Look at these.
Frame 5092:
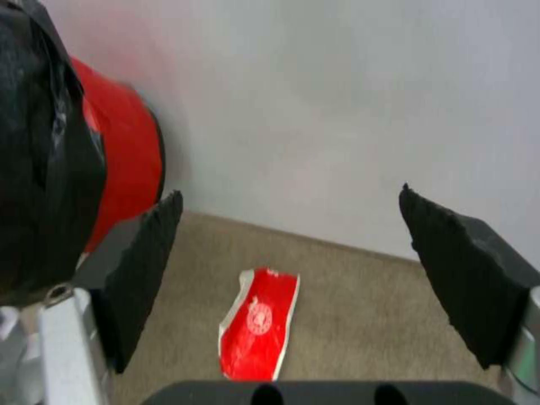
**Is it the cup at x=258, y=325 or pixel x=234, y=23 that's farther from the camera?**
The cup at x=258, y=325

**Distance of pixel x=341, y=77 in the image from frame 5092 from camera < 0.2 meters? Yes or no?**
No

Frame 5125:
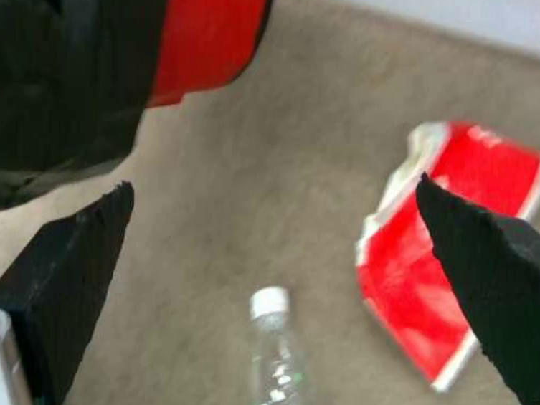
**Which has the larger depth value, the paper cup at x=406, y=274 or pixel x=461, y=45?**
Pixel x=461, y=45

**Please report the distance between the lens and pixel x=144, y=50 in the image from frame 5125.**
Approx. 0.191 meters

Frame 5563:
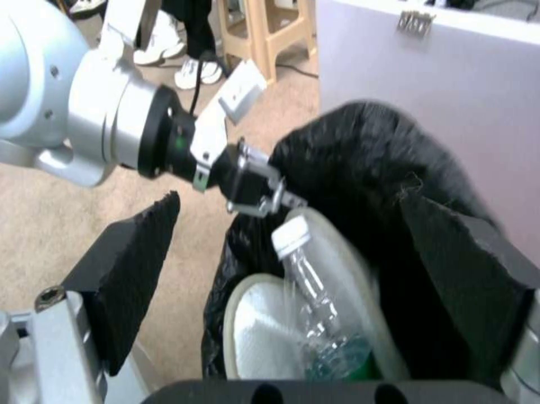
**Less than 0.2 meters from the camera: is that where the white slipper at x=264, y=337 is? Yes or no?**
No

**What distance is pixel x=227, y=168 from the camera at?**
Approx. 0.246 meters

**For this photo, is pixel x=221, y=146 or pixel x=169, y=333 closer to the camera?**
Pixel x=221, y=146

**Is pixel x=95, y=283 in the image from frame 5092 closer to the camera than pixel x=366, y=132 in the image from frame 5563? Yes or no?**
Yes

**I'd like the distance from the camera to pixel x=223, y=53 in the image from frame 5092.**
Approx. 0.350 meters

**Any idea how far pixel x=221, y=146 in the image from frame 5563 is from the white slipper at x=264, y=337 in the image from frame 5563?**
Approx. 0.136 meters

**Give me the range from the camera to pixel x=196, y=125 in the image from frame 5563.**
Approx. 0.246 meters

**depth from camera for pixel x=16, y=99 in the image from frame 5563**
Approx. 0.204 meters

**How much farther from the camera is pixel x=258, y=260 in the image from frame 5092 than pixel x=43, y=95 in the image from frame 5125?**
0.349 meters

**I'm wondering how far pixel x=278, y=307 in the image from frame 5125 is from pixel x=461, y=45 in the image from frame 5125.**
Approx. 0.253 meters

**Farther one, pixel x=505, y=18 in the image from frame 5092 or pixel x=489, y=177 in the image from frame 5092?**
Pixel x=489, y=177 in the image from frame 5092

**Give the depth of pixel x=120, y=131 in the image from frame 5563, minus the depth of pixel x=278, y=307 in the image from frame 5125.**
-0.084 meters

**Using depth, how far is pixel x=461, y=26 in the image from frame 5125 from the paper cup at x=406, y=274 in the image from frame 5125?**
Approx. 0.180 meters

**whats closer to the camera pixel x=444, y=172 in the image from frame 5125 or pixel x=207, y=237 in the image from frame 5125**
Pixel x=444, y=172 in the image from frame 5125

